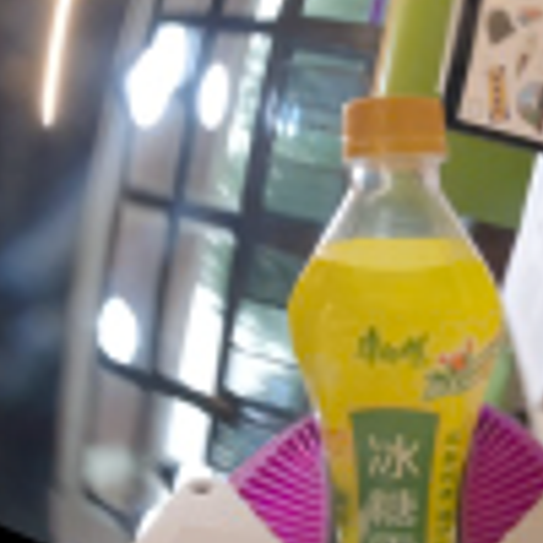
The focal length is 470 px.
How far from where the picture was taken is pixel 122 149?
132.48 inches

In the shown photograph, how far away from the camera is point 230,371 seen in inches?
141.98

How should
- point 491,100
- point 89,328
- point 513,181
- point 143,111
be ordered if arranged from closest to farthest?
point 491,100 → point 513,181 → point 143,111 → point 89,328

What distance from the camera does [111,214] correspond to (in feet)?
11.341

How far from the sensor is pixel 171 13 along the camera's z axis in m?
3.153

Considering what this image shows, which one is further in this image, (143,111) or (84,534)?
(84,534)

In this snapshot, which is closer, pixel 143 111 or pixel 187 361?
pixel 143 111

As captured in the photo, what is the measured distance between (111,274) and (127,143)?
99.8 centimetres

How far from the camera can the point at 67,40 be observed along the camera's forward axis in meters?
2.802

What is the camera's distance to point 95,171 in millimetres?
3416

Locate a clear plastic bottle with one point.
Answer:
(399, 350)

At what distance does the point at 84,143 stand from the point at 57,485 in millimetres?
3046

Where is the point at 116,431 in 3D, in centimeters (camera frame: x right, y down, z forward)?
(-144.4, 141.1, 388.5)

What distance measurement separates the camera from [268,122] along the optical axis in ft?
10.310

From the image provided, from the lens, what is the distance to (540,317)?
44.4 cm

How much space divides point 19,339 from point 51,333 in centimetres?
34.8

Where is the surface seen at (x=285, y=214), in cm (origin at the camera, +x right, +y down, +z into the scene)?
(8.6, -38.9, 326.2)

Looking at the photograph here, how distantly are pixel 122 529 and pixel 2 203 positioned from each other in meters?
2.888
